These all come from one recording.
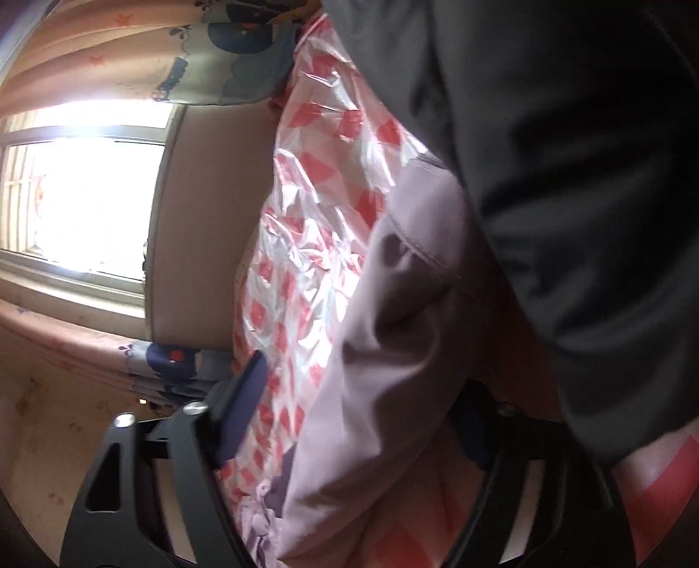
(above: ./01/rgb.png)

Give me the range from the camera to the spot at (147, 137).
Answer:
26.6 inches
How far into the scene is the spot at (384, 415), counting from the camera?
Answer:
3.4 inches
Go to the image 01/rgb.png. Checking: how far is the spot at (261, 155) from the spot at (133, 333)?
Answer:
35.2 inches
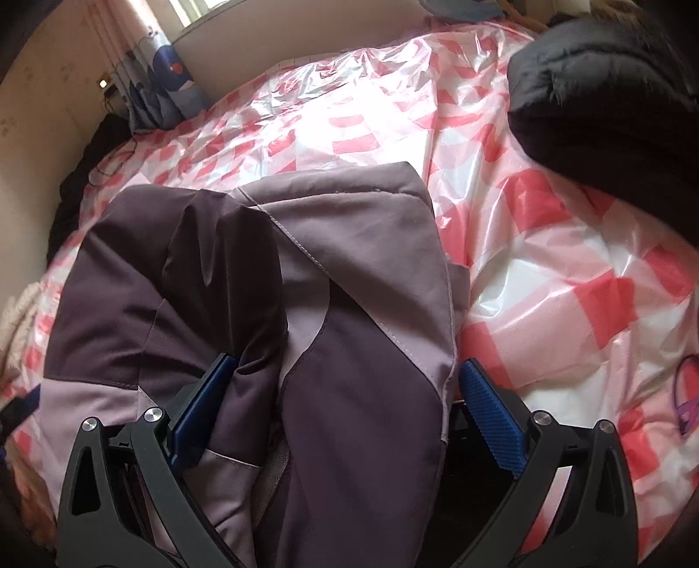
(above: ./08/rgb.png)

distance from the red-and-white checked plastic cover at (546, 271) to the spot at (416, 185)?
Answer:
4.5 inches
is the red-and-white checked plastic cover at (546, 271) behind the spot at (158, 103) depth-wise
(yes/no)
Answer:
no
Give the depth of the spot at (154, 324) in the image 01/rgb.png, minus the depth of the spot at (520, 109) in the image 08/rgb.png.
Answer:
27.4 inches
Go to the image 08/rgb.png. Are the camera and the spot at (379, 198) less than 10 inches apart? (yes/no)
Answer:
yes
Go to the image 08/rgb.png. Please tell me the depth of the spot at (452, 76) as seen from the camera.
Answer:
16.3 inches
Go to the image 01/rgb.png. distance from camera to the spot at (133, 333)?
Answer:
34.1 inches
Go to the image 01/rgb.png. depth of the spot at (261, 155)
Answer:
31.2 inches
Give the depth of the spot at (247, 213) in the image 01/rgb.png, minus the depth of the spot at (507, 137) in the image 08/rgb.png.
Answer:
23.5 inches
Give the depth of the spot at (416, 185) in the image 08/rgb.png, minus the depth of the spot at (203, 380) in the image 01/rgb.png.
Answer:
-29.7 inches
